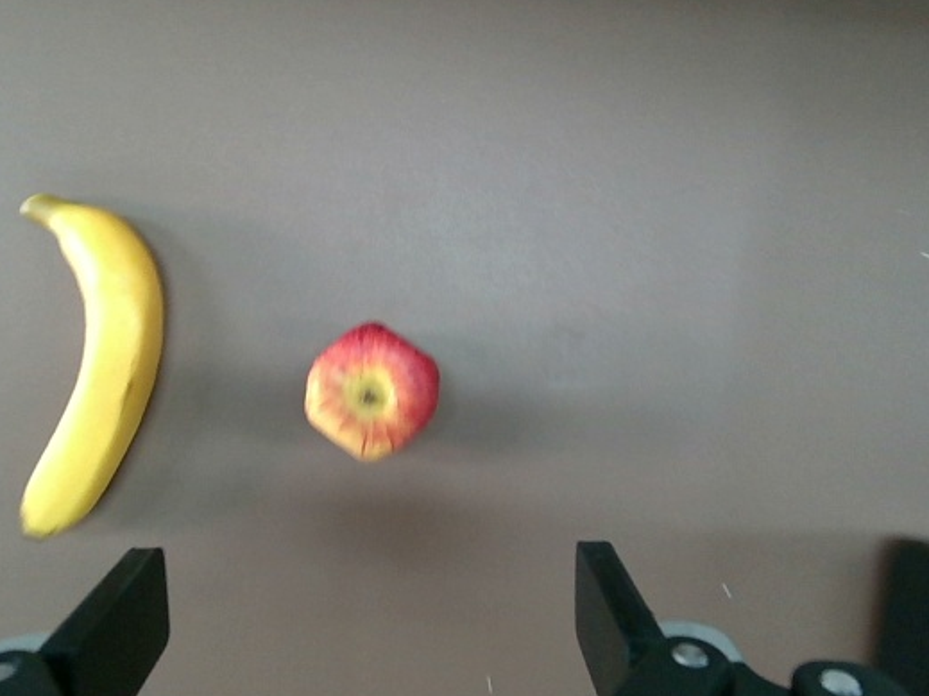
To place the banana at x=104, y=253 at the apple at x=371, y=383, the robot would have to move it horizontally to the right in the image.
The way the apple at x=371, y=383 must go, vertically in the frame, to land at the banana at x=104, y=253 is up.
